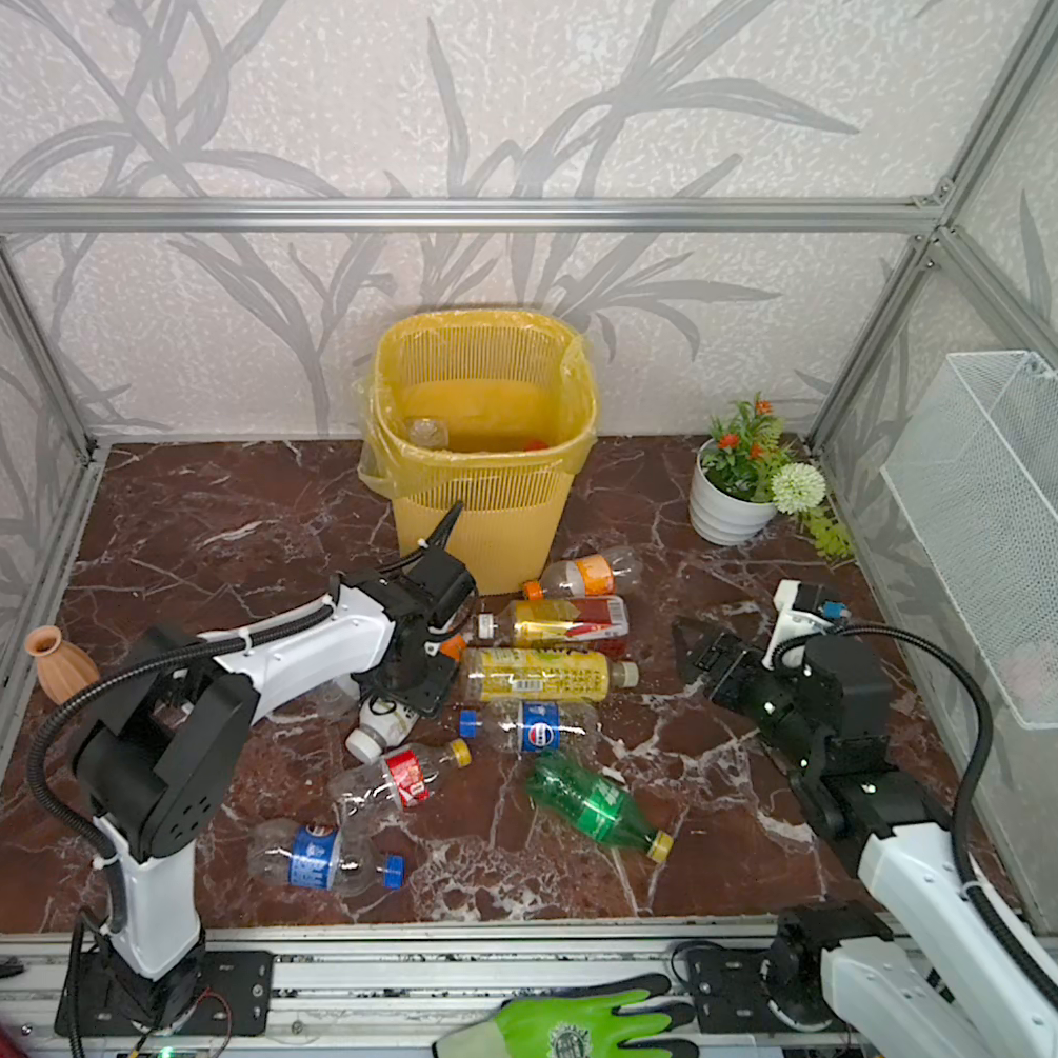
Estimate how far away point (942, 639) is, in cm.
68.3
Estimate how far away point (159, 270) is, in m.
1.035
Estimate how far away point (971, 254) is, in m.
0.929
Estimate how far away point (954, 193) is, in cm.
93.0
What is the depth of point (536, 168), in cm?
93.9
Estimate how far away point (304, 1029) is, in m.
0.738
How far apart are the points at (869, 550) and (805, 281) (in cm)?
40.5
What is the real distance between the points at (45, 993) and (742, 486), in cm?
99.7
